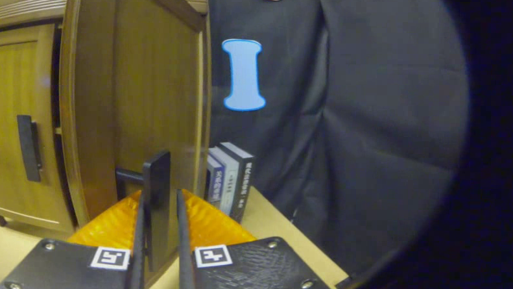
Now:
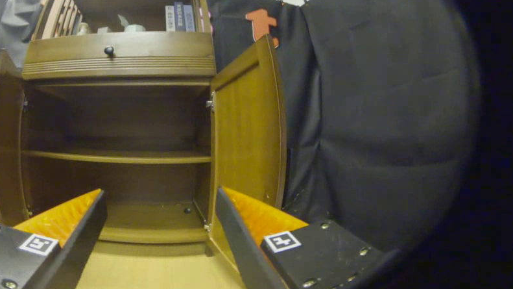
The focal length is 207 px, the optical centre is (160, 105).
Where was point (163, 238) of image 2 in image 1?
hidden
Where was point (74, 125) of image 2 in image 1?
hidden
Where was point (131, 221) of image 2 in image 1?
hidden
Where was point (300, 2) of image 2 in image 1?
out of view
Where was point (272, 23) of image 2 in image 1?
out of view
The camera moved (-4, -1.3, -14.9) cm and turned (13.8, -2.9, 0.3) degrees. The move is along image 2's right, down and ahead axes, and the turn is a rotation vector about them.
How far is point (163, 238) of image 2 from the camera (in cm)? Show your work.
Match in image 1: hidden, so can't triangulate
Estimated depth ~ 46.7 cm
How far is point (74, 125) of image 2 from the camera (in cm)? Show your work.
Match in image 1: hidden, so can't triangulate
Estimated depth ~ 78.3 cm
